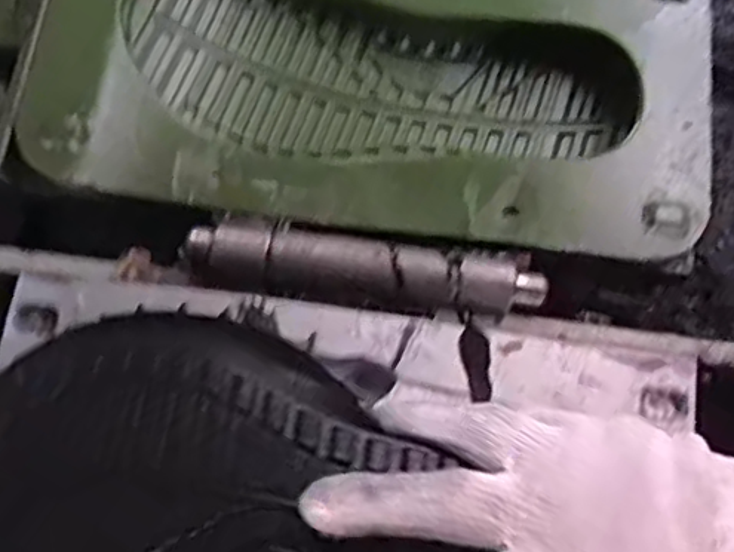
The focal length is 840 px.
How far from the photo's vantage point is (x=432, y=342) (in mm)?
371

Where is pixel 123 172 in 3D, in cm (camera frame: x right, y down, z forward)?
(-11.2, -4.8, 38.7)

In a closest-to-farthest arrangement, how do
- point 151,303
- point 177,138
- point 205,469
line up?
point 205,469, point 151,303, point 177,138

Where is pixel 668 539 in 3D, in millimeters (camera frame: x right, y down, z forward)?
(94, 81, 266)

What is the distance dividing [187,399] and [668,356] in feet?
0.68

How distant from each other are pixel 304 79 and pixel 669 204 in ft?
0.63

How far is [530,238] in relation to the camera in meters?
0.39

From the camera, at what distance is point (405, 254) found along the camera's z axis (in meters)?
0.38

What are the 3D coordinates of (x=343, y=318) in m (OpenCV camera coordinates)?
(-0.010, 0.018, 0.369)

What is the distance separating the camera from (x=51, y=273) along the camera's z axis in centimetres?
38.9

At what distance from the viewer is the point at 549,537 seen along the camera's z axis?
27.1 cm

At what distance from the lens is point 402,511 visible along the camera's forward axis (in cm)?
28.7

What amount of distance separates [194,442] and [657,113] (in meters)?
0.26

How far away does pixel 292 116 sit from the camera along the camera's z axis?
0.43 meters

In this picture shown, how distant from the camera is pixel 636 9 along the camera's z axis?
1.355ft

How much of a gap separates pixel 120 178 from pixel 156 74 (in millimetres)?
66

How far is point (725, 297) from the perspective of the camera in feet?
1.78

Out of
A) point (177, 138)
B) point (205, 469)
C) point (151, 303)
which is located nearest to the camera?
point (205, 469)

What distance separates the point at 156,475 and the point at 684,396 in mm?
225

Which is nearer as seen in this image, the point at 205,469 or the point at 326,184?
the point at 205,469

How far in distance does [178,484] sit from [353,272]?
113 mm

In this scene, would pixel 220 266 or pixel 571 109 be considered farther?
pixel 571 109
